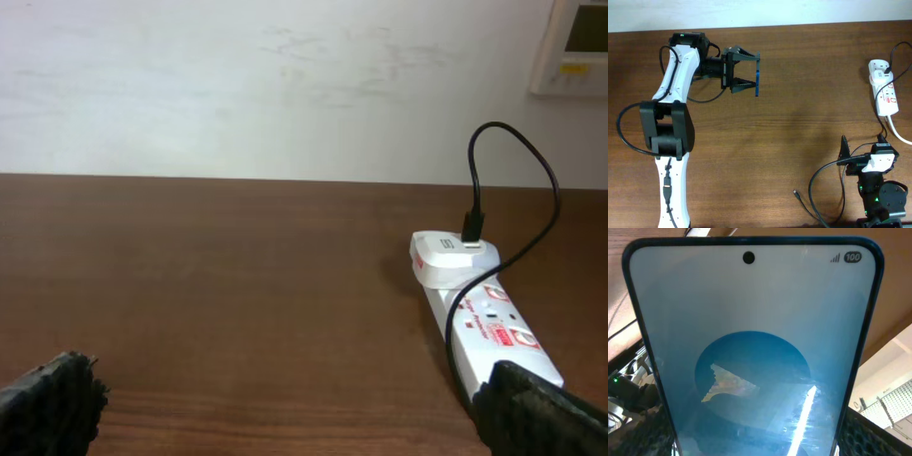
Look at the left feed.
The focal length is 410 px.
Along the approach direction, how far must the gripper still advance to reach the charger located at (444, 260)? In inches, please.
9.2 inches
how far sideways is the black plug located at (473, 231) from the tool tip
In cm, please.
right by 15.7 centimetres
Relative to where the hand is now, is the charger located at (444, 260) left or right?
right
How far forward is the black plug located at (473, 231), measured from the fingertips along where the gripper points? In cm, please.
25.6 centimetres
